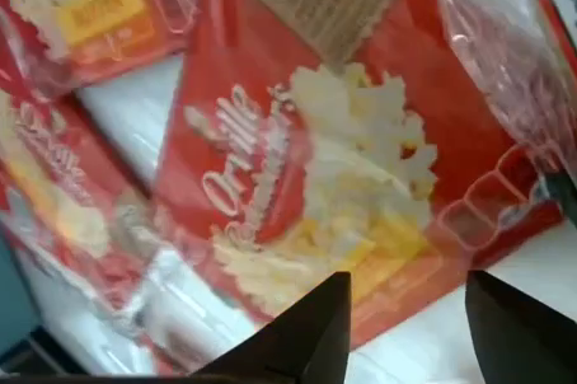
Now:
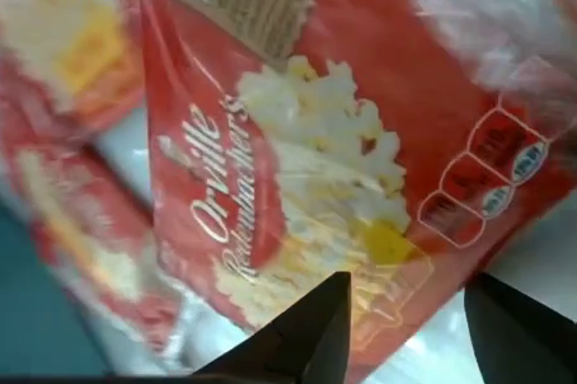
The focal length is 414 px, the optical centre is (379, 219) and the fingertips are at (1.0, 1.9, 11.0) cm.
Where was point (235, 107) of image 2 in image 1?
[283, 96]
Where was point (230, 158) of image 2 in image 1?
[262, 140]
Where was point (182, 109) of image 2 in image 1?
[223, 87]
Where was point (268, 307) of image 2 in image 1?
[265, 280]
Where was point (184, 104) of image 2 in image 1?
[227, 83]
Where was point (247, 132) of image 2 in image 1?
[289, 121]
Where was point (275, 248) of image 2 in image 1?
[286, 229]
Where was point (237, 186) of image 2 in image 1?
[260, 166]
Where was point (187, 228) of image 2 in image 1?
[193, 196]
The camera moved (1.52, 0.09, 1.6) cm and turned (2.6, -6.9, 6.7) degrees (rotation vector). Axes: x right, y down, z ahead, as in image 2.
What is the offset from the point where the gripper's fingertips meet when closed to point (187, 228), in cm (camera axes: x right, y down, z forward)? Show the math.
In image 1: (193, 196)
Lens distortion: small
Corrected for the turn = (193, 196) rotated by (-2.6, 6.9, -6.7) degrees = (250, 233)
Shift in x = 250 − 187 = 63 px
Pixels from centre = 250 − 379 = -129 px
Depth = (focal length × move right − pixels from centre × move ahead) / shift = (414 × 1.52 − (-129) × 1.6) / 63 = (629.28 − (-206.4)) / 63 = 835.68 / 63 = 13.3 cm
Right of the camera = (x − centre x) × depth / focal length = (187 − 379) × 13.3 / 414 = -6.2 cm
Down from the camera = (y − centre y) × depth / focal length = (228 − 219) × 13.3 / 414 = 0.3 cm
From the fingertips = (right, down, depth) − fingertips = (-6.2, 0.3, 13.3) − (1.0, 1.9, 11.0) = (-7.2, -1.6, 2.3) cm
Between the fingers? no
